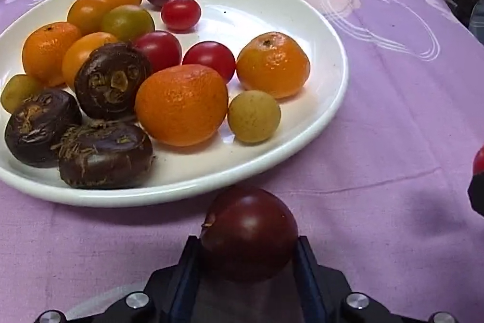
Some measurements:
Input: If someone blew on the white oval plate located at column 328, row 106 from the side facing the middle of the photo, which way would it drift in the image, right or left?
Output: right
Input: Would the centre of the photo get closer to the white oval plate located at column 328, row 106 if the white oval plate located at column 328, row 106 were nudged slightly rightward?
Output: no
